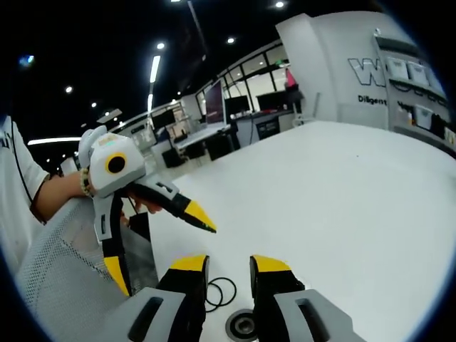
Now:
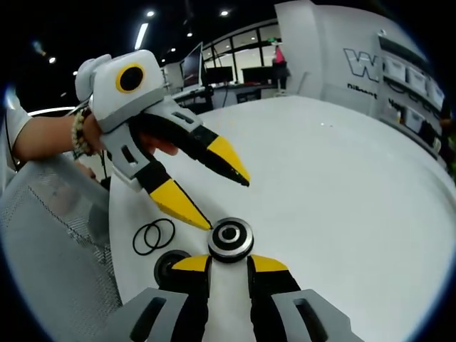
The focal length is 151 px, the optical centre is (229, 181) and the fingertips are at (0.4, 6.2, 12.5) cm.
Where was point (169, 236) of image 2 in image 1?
[232, 294]
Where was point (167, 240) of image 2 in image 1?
[229, 298]
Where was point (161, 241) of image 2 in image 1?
[224, 300]
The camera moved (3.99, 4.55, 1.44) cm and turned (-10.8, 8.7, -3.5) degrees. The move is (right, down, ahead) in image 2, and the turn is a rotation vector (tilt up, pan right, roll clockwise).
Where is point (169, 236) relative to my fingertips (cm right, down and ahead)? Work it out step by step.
Match in image 1: (232, 294)
Lens distortion: too large to triangulate
Estimated depth ≈ 15.5 cm
Right of the camera ≈ -6.8 cm
Down from the camera ≈ 6.2 cm
Offset = (right, down, depth) - fingertips = (-6.8, 6.2, 15.5) - (0.4, 6.2, 12.5) = (-7.2, 0.0, 3.0) cm
Between the fingers? no
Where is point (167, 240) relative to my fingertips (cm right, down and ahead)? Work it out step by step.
Match in image 1: (229, 298)
Lens distortion: too large to triangulate
Estimated depth ≈ 15.0 cm
Right of the camera ≈ -7.0 cm
Down from the camera ≈ 6.6 cm
Offset = (right, down, depth) - fingertips = (-7.0, 6.6, 15.0) - (0.4, 6.2, 12.5) = (-7.4, 0.4, 2.5) cm
Between the fingers? no
